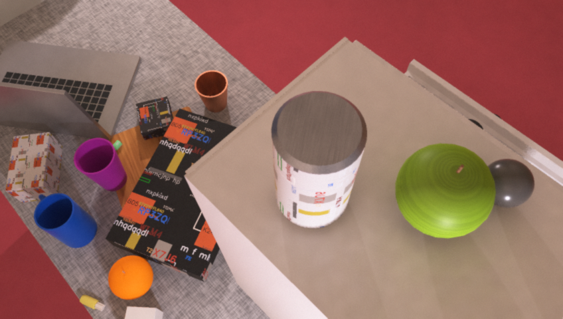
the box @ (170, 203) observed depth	90 cm
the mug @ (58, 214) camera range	90 cm
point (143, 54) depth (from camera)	113 cm
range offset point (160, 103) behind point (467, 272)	63 cm
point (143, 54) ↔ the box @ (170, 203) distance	43 cm
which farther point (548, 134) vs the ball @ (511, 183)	Point (548, 134)
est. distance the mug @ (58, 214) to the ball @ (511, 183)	81 cm
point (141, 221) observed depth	88 cm
